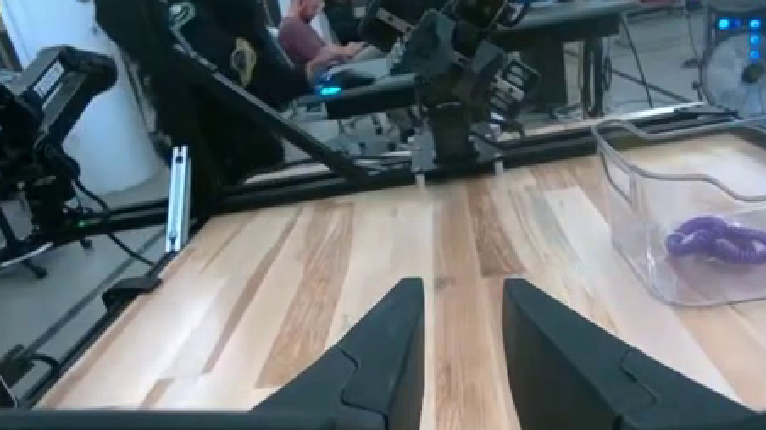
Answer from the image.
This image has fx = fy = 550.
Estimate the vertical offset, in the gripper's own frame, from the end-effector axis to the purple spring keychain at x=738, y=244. 5.0 inches down
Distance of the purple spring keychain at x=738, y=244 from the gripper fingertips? 16.1 inches
